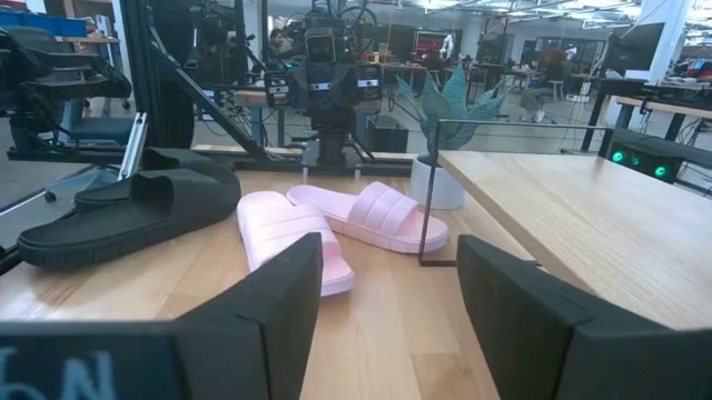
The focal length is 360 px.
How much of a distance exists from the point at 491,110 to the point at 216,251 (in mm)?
475

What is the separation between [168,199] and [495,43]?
3537mm

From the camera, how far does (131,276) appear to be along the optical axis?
1.336 ft

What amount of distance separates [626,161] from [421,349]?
8.617 ft

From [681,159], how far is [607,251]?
2.481 metres

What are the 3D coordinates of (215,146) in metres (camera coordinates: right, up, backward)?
(-0.309, 0.114, -0.789)

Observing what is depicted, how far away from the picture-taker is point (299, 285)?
3.16 inches

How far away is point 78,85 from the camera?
581mm

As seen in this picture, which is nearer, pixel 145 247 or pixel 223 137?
pixel 145 247

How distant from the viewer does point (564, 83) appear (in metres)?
3.320

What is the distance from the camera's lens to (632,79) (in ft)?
7.759

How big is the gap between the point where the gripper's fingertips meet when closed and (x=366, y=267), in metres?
0.342

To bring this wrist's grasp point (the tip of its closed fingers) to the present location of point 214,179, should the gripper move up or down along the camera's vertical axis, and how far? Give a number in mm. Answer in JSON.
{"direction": "up", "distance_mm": 46}

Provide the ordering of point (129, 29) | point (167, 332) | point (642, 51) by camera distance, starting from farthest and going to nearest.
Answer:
point (642, 51) > point (129, 29) > point (167, 332)

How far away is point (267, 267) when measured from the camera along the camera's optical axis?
8.2cm

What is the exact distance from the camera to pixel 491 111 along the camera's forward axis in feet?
1.932

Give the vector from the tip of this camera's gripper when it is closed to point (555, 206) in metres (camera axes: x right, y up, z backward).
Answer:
(0.139, 0.012, -0.155)

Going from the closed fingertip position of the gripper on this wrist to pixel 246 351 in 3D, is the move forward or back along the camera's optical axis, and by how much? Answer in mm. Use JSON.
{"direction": "back", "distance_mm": 54}

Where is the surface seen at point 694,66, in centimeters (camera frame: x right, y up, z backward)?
(240.7, 93.1, -250.8)

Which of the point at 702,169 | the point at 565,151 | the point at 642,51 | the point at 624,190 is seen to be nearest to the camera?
the point at 624,190

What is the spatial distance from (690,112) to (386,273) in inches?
92.94

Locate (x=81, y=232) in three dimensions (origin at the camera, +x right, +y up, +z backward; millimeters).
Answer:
(-325, -42, -422)

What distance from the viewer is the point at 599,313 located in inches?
2.44

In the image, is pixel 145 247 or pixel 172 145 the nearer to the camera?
pixel 145 247

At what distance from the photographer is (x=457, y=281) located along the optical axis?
421 mm

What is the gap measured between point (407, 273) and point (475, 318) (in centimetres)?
34.9

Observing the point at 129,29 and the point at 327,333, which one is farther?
the point at 129,29
